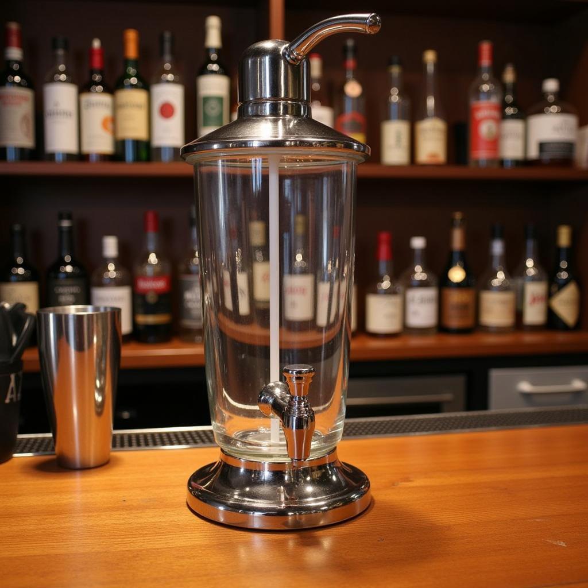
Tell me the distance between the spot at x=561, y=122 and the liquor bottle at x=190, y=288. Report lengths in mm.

It's about 974 millimeters.

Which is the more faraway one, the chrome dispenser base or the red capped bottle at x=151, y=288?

Farther: the red capped bottle

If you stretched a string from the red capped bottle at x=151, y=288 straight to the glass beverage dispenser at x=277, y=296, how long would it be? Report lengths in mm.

1424 millimeters or so.

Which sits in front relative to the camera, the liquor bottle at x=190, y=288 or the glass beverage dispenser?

The glass beverage dispenser is nearer.

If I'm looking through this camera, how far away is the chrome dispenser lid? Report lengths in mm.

That's 1016 millimeters.

